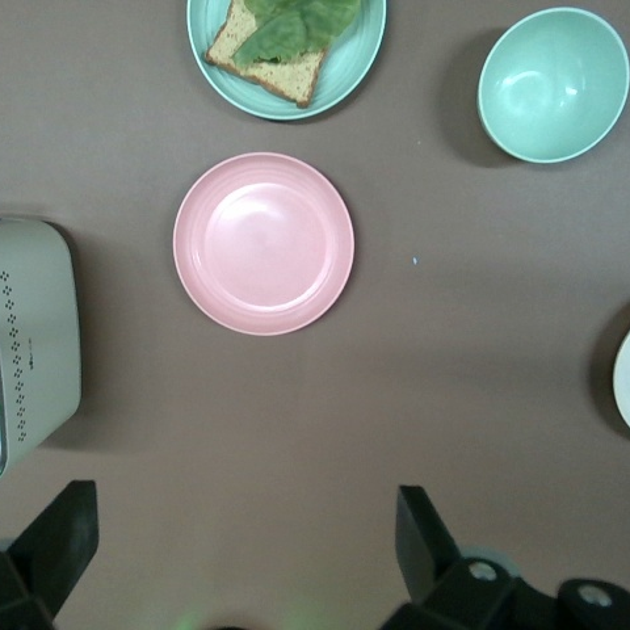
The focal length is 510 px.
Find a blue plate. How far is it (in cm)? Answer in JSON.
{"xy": [349, 59], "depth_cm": 52.0}
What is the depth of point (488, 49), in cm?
51.5
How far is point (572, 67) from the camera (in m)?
0.494
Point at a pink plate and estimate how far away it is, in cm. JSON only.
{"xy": [263, 230], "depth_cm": 57.4}
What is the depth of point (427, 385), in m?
0.597
